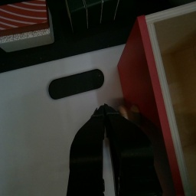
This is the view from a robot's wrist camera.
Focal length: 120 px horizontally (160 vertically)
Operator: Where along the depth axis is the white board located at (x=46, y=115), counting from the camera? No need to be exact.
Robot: 15 cm
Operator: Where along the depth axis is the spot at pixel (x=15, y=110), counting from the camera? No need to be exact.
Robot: 15 cm
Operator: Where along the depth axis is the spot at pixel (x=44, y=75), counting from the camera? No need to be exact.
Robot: 16 cm
